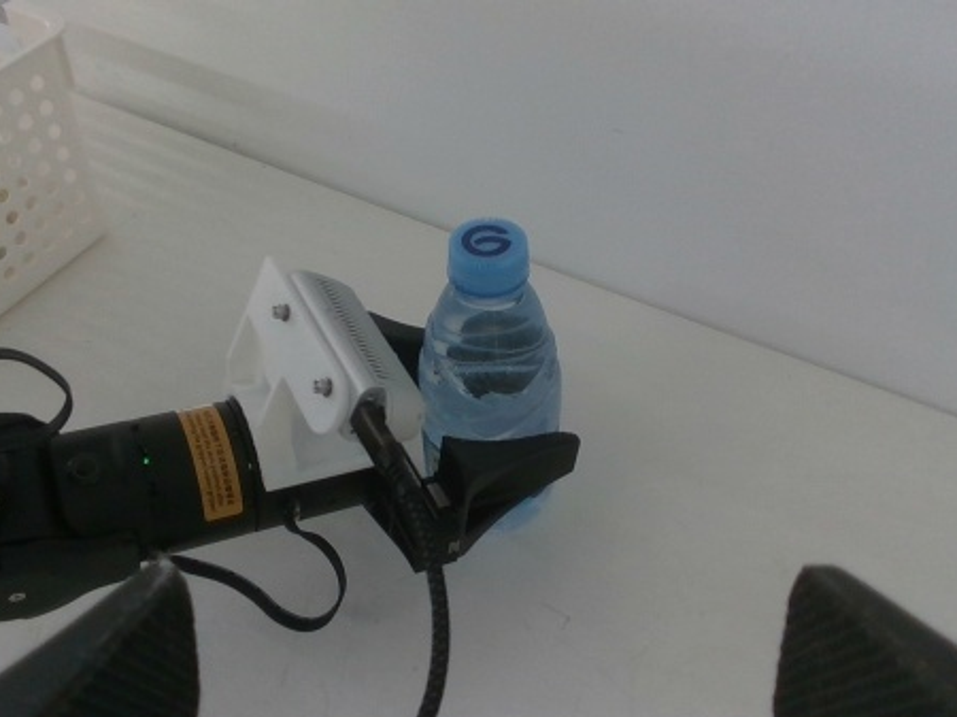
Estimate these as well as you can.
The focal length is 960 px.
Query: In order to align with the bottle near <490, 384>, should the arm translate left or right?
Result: Right.
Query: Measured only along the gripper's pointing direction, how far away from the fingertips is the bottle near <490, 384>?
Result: Approx. 26.8 cm.
